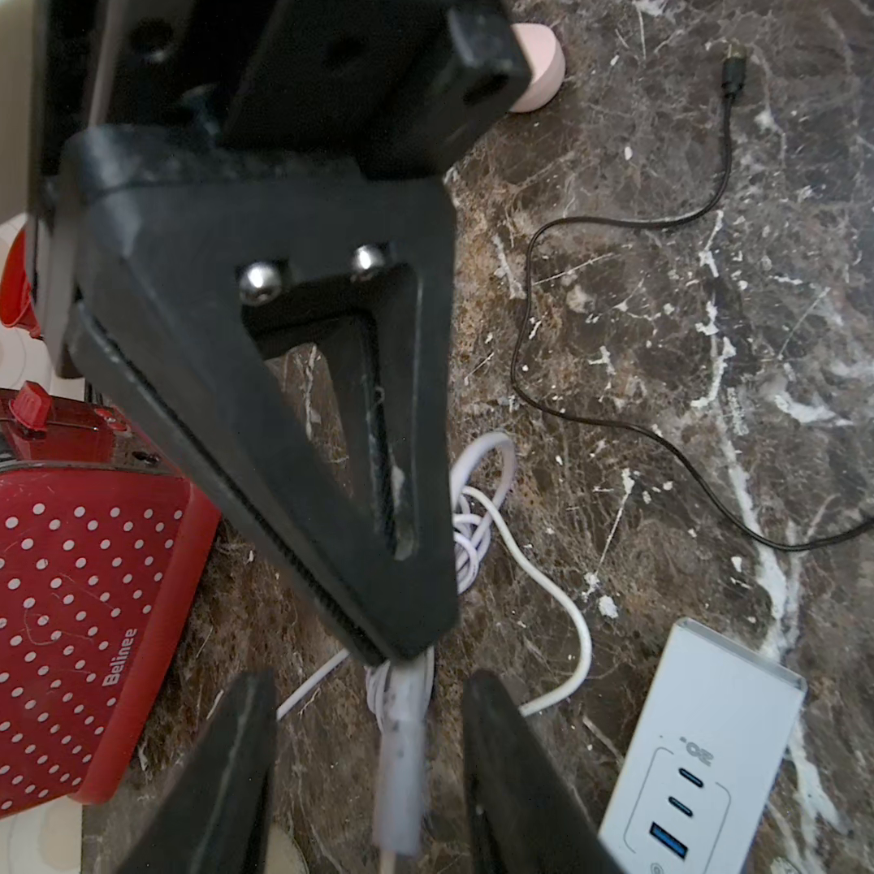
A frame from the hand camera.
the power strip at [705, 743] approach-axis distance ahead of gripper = 6 cm
